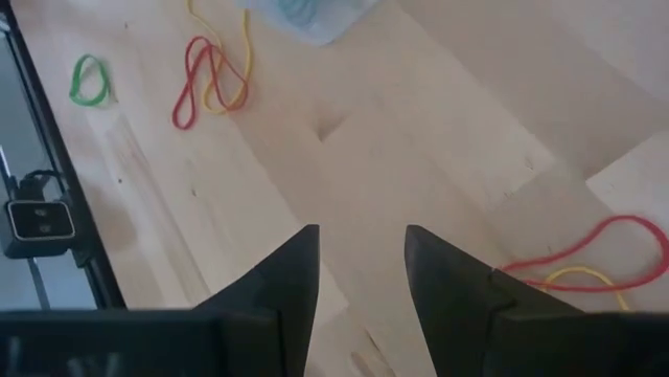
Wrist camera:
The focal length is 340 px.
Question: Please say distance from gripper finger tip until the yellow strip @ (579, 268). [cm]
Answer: around 12.1cm

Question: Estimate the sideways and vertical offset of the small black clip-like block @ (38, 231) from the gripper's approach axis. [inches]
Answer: 10.6in to the left, then 3.3in down

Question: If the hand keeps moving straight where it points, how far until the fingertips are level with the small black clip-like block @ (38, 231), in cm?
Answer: around 16.5cm

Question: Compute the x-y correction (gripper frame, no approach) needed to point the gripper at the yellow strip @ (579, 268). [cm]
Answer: 10.7cm to the right, then 3.7cm down

